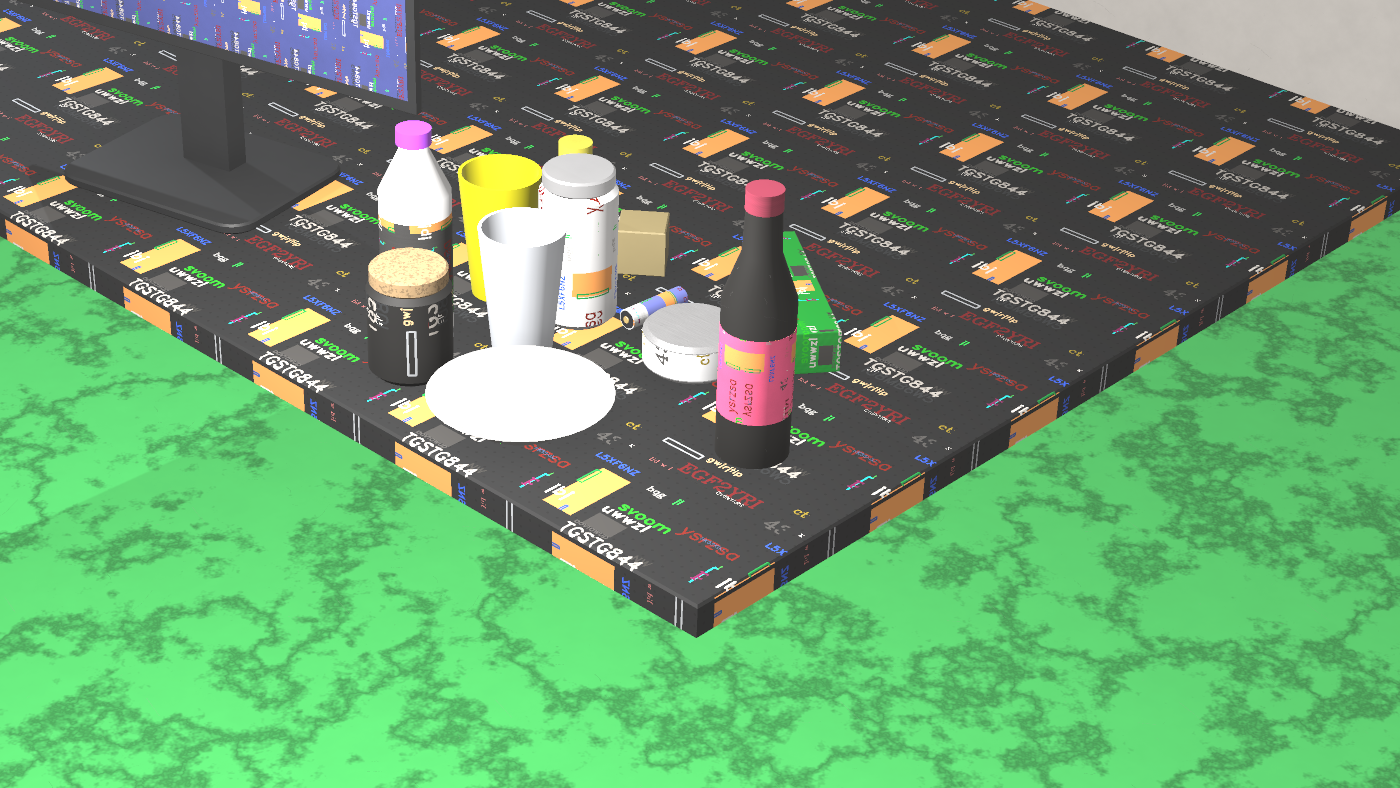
Operator: distance the bottle at (x=757, y=340) and the cube at (x=643, y=243)
Robot: 0.34 m or so.
Operator: how far away is the jar at (x=587, y=236) from the camera in this shot
Robot: Looks like 2.17 m.
Operator: The bottle at (x=757, y=340) is less than 1 m from camera, true? Answer yes or no.
Robot: No.
Operator: I want to know how far the cube at (x=643, y=243) is from the camera.
Robot: 2.29 m from the camera.
Operator: Is it the case that the point at (x=4, y=502) is closer to the camera than the point at (x=760, y=406)? Answer yes or no.
Robot: No.
Operator: i need the depth for the can at (x=683, y=343)
Robot: Close to 2.13 m.
Operator: Quick one: depth of the point at (x=150, y=708)?
Robot: Close to 2.87 m.
Operator: How much is the distance from the point at (x=102, y=448) to the jar at (x=587, y=236)?
Robot: It's about 1.36 m.
